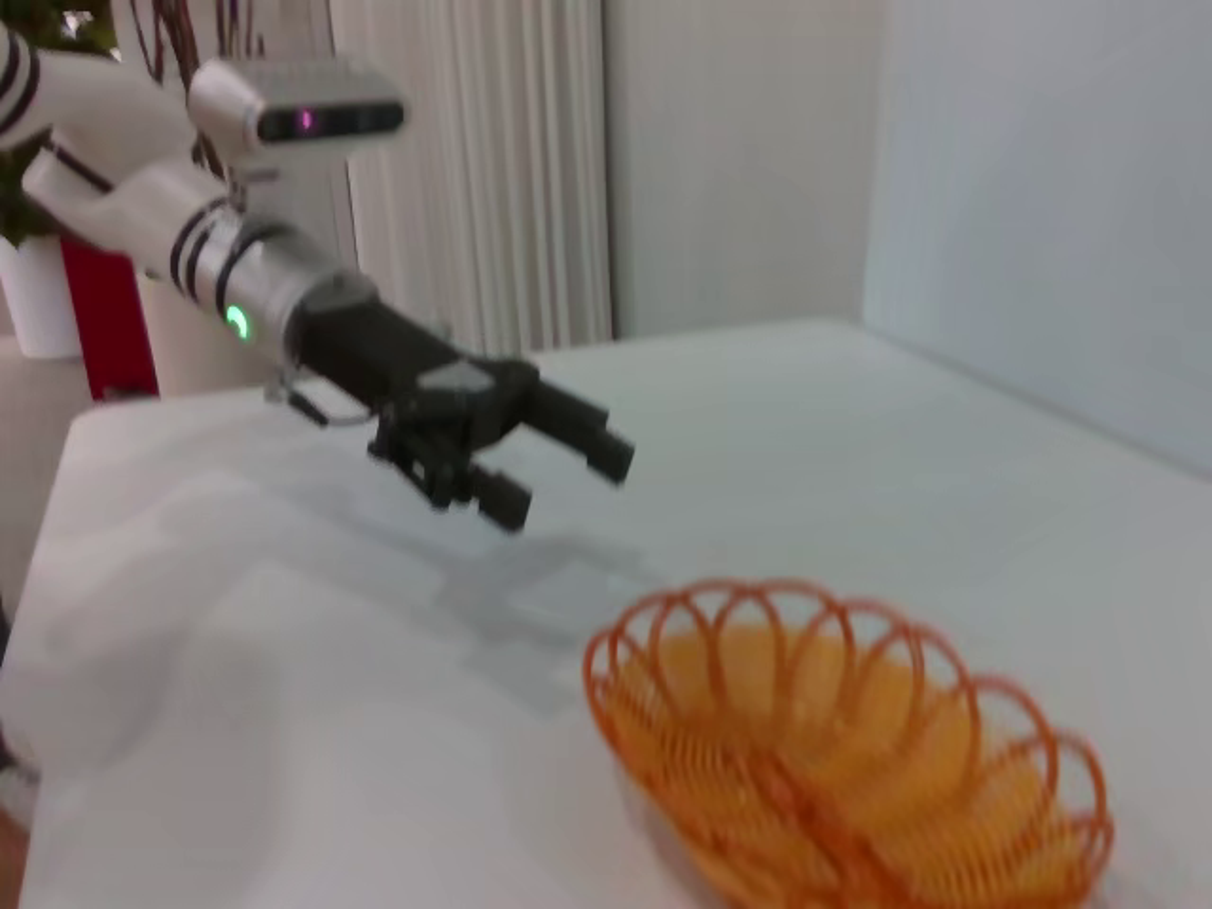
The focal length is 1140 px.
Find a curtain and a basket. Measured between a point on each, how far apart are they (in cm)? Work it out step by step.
Curtain: pixel (495, 171), depth ≈ 159.5 cm
Basket: pixel (843, 748), depth ≈ 38.9 cm
Offset across the image ≈ 55.3 cm
Depth offset = 159.5 - 38.9 = 120.6 cm
Distance = sqrt(offset across the image^2 + depth offset^2) = sqrt(55.3^2 + 120.6^2) = 132.7 cm
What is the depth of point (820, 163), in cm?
112.0
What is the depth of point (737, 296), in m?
1.338
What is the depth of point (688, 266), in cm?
146.0
